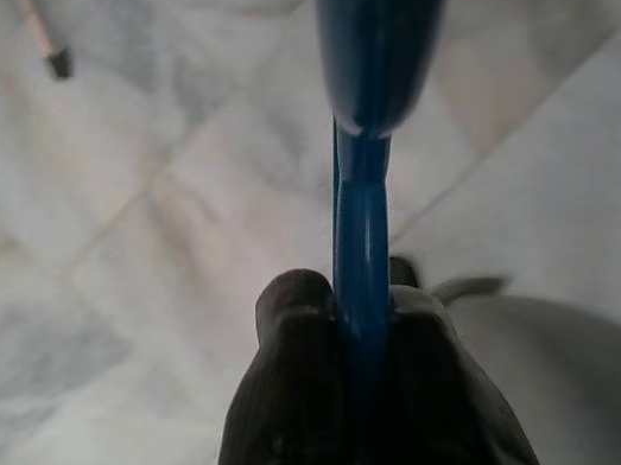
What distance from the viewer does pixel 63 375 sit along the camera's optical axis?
63.7cm

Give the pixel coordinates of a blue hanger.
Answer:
(365, 177)

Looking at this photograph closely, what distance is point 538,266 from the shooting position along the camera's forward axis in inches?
24.35

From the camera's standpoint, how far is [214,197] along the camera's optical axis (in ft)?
2.089

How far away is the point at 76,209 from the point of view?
64.1 centimetres

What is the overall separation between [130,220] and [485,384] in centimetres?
63.2

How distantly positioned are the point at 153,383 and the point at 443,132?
1.654 feet

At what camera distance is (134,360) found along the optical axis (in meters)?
0.634

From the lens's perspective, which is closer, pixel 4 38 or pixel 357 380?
pixel 357 380

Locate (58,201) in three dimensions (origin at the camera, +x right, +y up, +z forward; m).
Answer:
(-0.338, 0.042, 0.642)

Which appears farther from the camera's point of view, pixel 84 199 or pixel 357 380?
pixel 84 199

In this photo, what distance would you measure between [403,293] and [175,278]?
587mm

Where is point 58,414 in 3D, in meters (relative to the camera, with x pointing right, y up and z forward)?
(-0.339, -0.246, 0.635)

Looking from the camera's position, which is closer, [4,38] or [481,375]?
[481,375]

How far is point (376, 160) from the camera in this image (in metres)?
0.073

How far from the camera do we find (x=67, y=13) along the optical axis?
64.6 centimetres

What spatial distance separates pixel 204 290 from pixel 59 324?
20.3 centimetres

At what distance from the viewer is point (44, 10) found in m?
0.647
